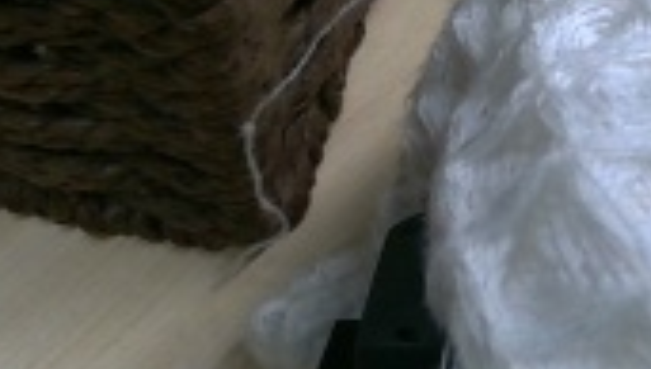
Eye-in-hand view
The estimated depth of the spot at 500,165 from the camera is 7.5 cm.
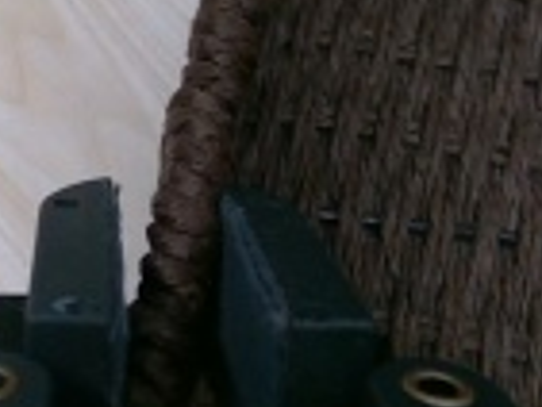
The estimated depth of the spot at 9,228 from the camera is 21.6 cm.
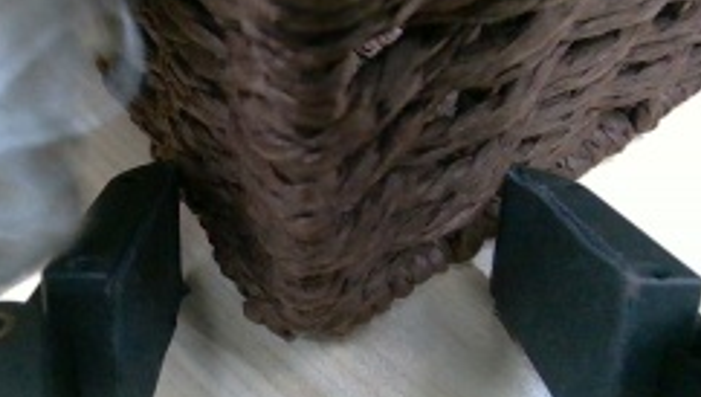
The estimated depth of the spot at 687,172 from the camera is 12.9 cm.
